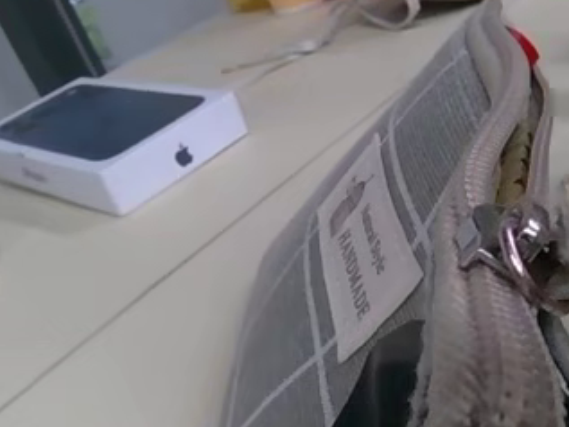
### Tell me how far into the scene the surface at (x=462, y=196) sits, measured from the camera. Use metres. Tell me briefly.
From the lens, the surface at (x=462, y=196) is about 0.086m away.

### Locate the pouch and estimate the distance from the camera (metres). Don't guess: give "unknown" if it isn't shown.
(x=325, y=307), 0.146m

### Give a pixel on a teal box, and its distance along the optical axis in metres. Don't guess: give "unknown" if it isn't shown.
unknown

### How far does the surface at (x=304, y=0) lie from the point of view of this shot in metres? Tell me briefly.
The camera is separated from the surface at (x=304, y=0) by 0.660m.

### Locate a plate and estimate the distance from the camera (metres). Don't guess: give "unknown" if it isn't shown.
unknown

